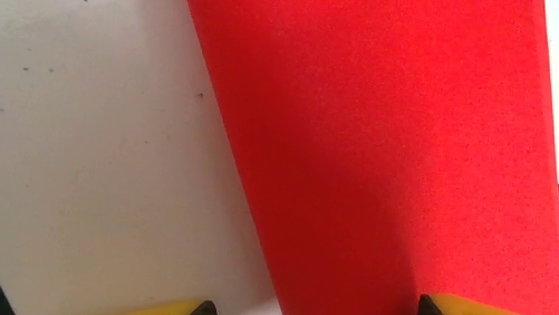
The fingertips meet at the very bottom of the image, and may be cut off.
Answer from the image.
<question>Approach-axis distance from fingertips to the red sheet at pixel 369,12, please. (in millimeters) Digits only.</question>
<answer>24</answer>
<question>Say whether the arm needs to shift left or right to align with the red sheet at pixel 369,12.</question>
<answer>right</answer>
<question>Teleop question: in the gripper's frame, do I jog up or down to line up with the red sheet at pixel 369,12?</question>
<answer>up</answer>
